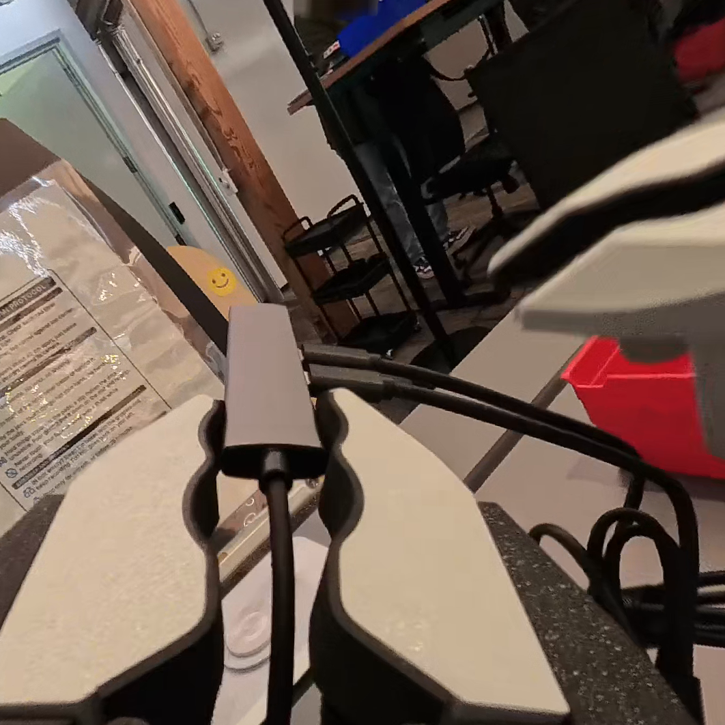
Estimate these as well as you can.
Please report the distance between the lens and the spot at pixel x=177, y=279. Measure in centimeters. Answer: 44 centimeters
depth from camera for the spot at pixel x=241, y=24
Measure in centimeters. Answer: 526 centimeters
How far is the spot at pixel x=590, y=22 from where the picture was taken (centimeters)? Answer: 150 centimeters
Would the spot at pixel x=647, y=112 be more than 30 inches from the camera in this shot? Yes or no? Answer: Yes
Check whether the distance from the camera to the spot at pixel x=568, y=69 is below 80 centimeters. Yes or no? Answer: No
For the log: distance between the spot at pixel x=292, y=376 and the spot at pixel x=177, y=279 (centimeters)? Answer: 34 centimeters
